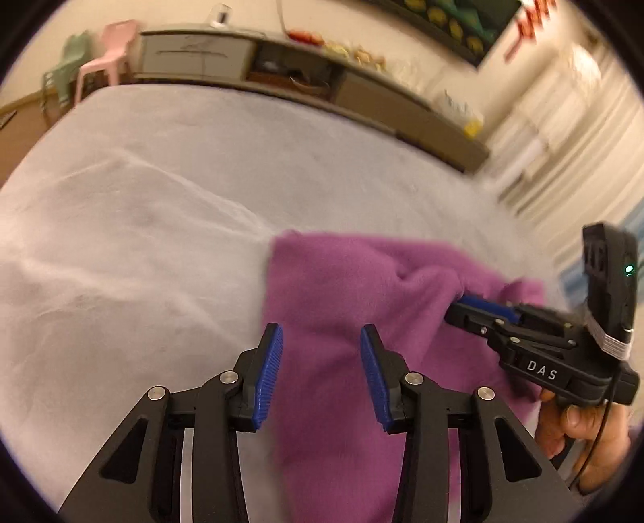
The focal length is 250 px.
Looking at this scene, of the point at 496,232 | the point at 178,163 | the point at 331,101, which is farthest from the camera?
the point at 331,101

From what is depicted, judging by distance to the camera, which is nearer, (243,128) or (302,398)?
(302,398)

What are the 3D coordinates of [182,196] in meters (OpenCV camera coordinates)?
(-0.118, -0.060, 0.184)

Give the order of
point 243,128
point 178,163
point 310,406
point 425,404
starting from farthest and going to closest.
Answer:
point 243,128 → point 178,163 → point 310,406 → point 425,404

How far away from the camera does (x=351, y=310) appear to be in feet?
0.515

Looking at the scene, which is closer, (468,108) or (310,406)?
(310,406)

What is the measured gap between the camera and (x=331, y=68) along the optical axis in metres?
1.134

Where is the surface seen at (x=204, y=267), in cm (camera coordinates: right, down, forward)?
(-8.3, 0.1, 16.3)

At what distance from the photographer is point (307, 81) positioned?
117.5cm

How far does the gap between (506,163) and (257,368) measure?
85.52 inches

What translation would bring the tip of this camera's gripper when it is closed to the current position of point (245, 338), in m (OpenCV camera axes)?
(-0.048, 0.012, 0.020)

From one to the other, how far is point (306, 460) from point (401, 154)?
0.446 m

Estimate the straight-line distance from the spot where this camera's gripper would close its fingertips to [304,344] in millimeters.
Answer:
25

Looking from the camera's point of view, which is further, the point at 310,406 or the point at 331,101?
the point at 331,101

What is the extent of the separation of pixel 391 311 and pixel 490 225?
1.336 feet

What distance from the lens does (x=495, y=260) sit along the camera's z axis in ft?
1.137

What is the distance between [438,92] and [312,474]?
2139 millimetres

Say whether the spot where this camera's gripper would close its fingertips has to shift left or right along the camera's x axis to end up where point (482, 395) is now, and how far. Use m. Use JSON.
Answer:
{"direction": "right", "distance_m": 0.056}

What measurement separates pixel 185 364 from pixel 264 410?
8.3 centimetres

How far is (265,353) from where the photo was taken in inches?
3.60

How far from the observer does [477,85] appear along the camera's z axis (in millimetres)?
1264

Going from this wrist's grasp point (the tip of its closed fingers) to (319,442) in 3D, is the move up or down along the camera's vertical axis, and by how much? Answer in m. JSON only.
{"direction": "down", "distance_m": 0.069}

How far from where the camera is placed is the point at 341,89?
1.114 m

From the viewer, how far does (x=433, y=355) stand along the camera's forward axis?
0.180 meters

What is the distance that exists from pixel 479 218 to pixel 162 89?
61.2cm

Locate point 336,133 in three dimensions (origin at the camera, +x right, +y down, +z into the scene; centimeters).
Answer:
(2.5, -20.2, 33.9)

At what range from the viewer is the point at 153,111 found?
0.740 ft
